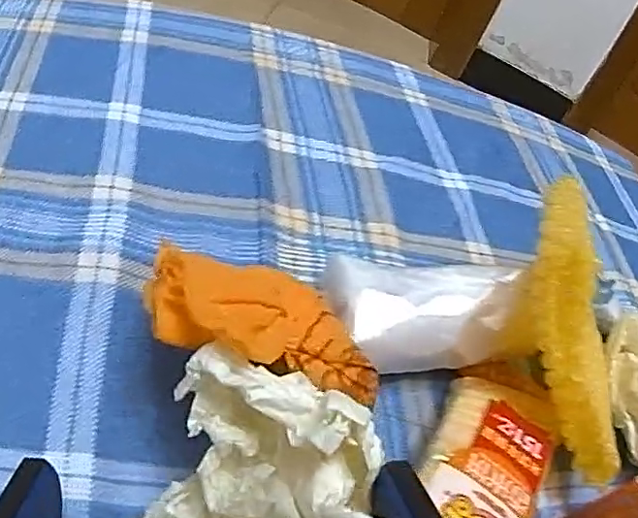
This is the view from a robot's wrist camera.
Calculate the distance from the surface at (82, 364) to the surface at (22, 274).
Answer:
Roughly 3.7 centimeters.
What depth does the camera see the surface at (529, 172) at?
Answer:
The surface at (529, 172) sits about 32.2 centimeters away.
what is distance of the surface at (210, 377) to the camera
Answer:
The surface at (210, 377) sits about 12.1 centimeters away.
Need the closer of the surface at (27, 221) and the surface at (456, 16) to the camera.
Answer:
The closer one is the surface at (27, 221).
Report the depth value at the surface at (351, 138).
Answer:
27.4 centimeters, roughly.
Where along the depth axis is the surface at (22, 274), counting from the camera?
Answer:
It's roughly 16.6 centimeters from the lens.
What's the distance from my viewpoint to the surface at (82, 364)?
Answer:
The surface at (82, 364) sits about 15.5 centimeters away.
